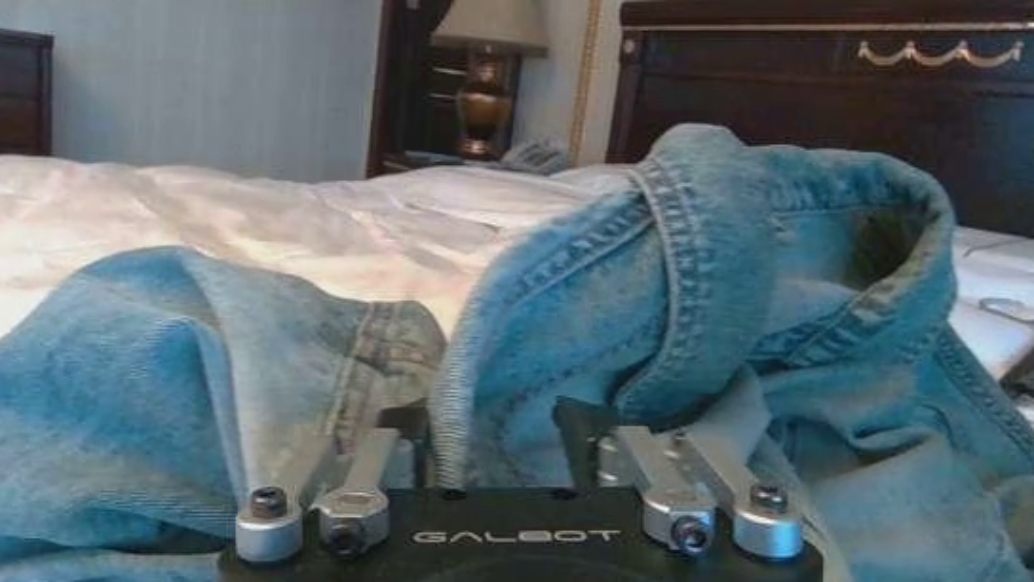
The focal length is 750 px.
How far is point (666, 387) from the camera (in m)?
0.260
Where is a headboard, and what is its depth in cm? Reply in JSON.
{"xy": [831, 71], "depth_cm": 190.7}
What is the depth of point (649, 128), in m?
2.391
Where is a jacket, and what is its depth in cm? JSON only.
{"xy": [679, 301], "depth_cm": 25.0}
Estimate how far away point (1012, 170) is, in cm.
159.9
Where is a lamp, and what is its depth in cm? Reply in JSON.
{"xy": [489, 21], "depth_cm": 260.3}
